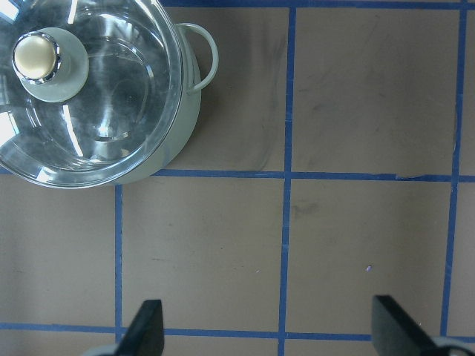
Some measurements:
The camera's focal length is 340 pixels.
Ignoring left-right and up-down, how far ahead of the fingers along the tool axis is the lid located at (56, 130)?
25.1 cm
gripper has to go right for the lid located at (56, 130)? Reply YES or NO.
NO
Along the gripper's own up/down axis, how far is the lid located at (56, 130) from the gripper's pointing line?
9.2 cm up
